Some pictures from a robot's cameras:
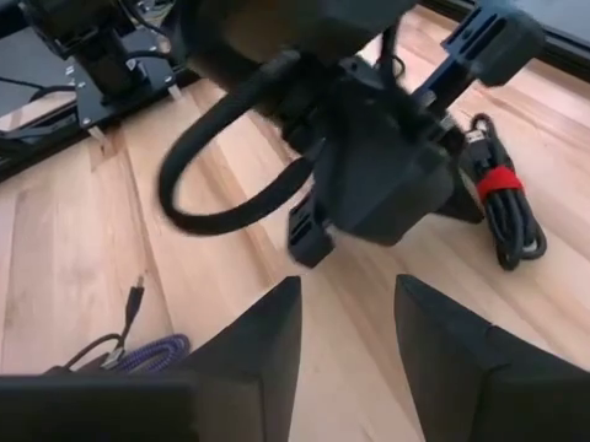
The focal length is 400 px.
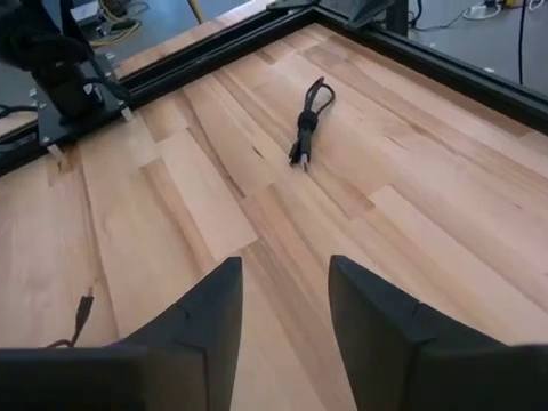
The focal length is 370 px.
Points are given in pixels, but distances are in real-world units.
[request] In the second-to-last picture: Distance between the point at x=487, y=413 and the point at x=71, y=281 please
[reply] Best guess: 0.368 m.
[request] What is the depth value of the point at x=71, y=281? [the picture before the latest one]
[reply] I'd say 0.353 m.
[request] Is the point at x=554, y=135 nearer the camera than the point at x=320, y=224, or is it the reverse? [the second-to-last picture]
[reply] The nearer one is the point at x=320, y=224.
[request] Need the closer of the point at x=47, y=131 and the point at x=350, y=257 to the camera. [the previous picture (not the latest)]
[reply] The point at x=350, y=257 is in front.
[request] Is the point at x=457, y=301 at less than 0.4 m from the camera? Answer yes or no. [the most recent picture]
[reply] Yes.
